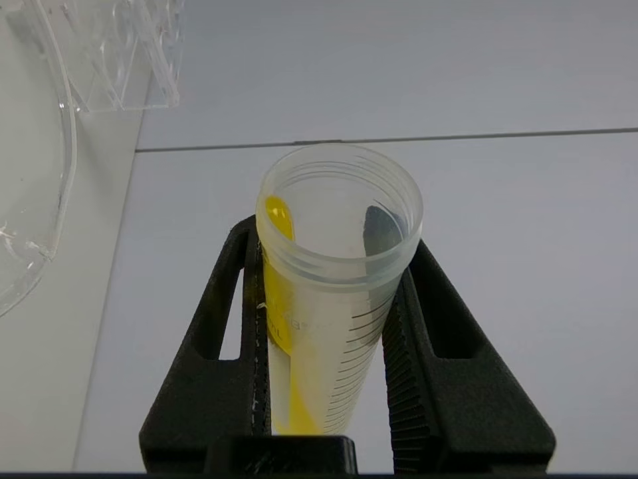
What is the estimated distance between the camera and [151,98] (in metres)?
0.43

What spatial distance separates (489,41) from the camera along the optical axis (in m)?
0.44

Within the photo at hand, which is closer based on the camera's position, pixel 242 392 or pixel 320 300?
pixel 242 392

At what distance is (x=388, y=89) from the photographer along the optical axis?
0.42m

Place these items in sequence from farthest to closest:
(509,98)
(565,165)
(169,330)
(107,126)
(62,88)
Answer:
(509,98) → (565,165) → (107,126) → (169,330) → (62,88)

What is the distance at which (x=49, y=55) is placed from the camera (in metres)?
0.26

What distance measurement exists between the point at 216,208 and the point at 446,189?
19.6 centimetres

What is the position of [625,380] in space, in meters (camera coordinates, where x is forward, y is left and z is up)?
(0.303, -0.204, -0.094)

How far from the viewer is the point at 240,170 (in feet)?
1.26

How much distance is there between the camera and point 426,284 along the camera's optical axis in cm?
10.0

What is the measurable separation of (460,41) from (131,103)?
0.32m

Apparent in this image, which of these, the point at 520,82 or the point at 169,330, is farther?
the point at 520,82

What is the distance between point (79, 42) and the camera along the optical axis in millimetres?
283

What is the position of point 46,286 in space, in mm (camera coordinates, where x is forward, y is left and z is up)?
(256, 170, -29)

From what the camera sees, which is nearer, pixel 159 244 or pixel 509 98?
pixel 159 244

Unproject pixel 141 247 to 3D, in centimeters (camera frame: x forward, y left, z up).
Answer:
(35.2, 14.9, -0.6)

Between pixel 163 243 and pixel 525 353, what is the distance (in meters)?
0.29

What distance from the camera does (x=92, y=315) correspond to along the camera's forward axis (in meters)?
0.31

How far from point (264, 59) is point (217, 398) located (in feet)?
1.41

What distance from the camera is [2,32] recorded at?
0.730 ft

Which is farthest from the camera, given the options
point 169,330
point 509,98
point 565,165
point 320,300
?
point 509,98

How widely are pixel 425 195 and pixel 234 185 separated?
0.16 m

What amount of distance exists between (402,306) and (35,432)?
0.830 ft
